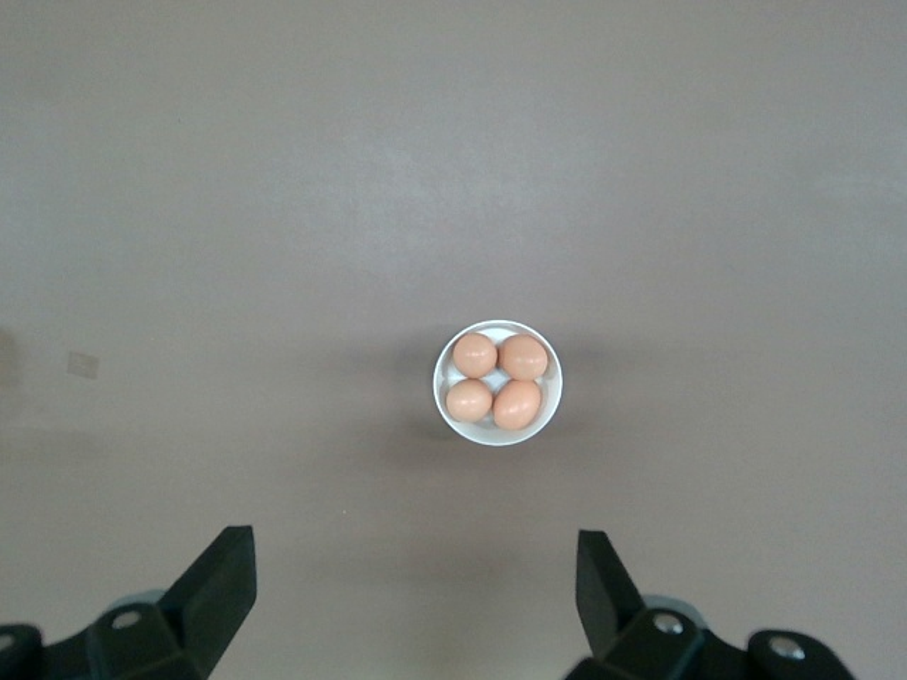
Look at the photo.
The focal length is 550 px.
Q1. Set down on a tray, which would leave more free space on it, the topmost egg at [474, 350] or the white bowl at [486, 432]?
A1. the topmost egg

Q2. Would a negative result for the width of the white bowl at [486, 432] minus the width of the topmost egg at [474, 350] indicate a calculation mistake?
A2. yes

